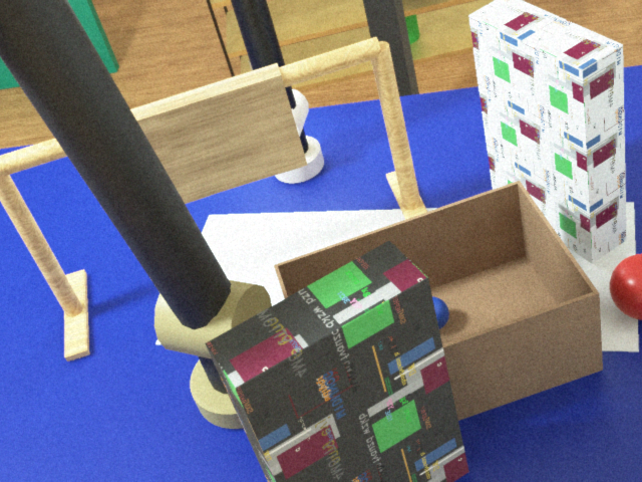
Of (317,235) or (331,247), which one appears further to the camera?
(317,235)

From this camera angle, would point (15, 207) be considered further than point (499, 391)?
Yes

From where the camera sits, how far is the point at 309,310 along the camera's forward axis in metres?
0.812

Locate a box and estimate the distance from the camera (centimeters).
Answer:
(555, 119), 107.2 centimeters

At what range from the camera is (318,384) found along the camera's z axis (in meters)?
0.813

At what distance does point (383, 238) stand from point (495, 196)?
0.450 ft

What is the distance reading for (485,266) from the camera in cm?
119.1

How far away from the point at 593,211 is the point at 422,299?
0.379 meters

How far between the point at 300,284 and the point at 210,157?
19.0 cm

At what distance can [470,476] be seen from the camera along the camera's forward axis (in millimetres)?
993

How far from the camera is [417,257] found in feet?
3.785

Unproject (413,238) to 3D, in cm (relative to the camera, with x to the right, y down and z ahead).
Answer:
(10.8, -0.3, 113.3)

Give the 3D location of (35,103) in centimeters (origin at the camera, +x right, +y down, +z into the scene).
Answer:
(-23.2, -11.1, 78.8)

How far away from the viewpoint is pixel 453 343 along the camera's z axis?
3.171ft

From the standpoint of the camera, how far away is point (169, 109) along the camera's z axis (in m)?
1.119

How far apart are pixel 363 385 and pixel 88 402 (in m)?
0.476

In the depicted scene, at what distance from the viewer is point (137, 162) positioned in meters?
0.851

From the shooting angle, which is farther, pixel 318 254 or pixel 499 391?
pixel 318 254
